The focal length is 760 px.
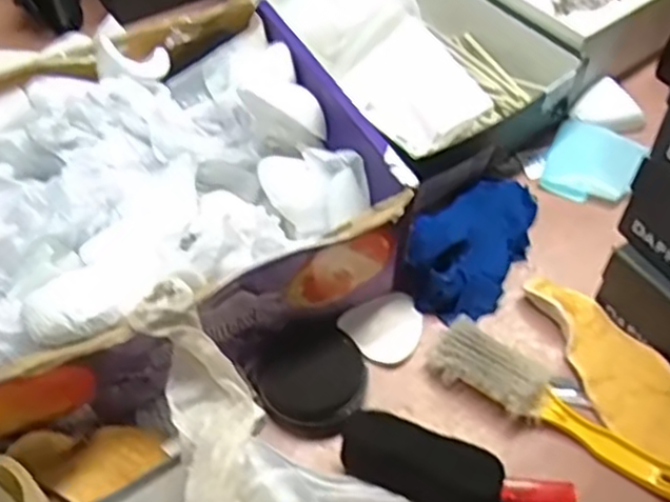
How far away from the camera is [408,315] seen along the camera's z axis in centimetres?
72.0

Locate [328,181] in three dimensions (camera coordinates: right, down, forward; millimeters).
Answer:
(-6, -63, 687)

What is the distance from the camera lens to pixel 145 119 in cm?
69.1

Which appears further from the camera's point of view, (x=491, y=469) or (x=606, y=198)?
(x=606, y=198)

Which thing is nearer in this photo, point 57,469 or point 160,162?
point 57,469

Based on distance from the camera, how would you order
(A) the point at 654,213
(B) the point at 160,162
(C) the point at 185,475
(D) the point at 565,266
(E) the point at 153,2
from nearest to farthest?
(C) the point at 185,475
(A) the point at 654,213
(B) the point at 160,162
(D) the point at 565,266
(E) the point at 153,2

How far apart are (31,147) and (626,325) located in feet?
1.805

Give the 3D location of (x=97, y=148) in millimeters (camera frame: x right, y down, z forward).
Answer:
(-213, -92, 679)

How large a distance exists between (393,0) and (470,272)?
32.9cm

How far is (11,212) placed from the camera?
2.041 ft

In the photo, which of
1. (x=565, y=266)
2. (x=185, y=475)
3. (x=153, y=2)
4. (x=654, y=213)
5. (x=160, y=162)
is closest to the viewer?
(x=185, y=475)

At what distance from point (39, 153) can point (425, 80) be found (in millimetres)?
411

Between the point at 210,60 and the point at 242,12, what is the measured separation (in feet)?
0.207

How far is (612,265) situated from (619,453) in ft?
0.517

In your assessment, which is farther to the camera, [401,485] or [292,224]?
[292,224]

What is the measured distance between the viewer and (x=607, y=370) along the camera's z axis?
2.194 ft

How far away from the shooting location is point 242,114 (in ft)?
2.354

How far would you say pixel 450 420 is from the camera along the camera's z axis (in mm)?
655

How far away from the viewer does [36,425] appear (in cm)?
59.1

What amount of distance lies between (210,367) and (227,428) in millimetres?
45

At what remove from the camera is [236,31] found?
0.774 metres

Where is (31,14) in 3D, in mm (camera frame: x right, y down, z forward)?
(-371, -289, 921)

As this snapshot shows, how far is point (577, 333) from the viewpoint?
27.15 inches
